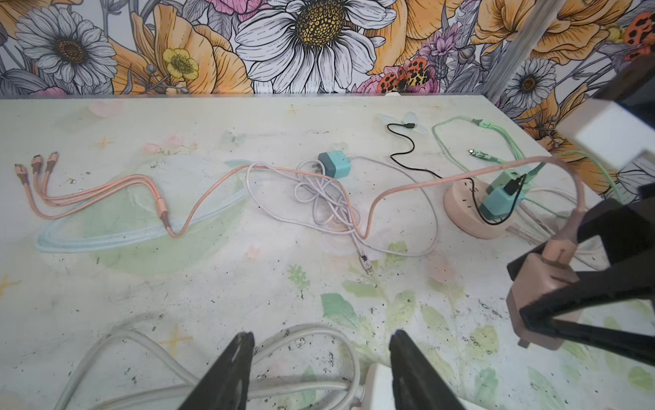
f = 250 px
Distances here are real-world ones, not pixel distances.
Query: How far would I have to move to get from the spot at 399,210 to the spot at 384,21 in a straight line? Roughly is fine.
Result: Roughly 0.41 m.
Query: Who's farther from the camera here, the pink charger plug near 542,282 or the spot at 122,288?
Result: The spot at 122,288 is further away.
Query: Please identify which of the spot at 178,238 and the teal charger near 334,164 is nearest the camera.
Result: Closer: the spot at 178,238
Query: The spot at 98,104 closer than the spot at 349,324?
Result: nope
